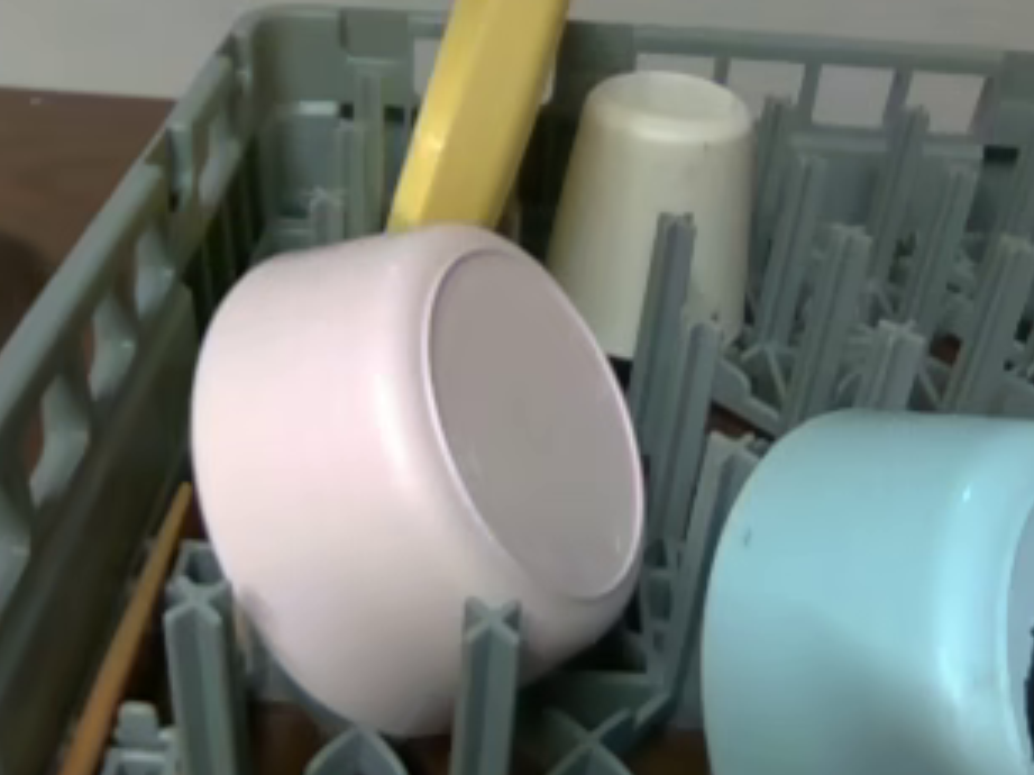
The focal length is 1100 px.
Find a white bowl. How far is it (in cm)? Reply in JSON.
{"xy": [409, 426], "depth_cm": 20.7}
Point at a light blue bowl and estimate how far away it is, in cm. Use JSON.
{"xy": [917, 520], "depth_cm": 18.4}
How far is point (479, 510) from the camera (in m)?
0.208
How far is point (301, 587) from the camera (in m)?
0.209
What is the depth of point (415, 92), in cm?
47.1
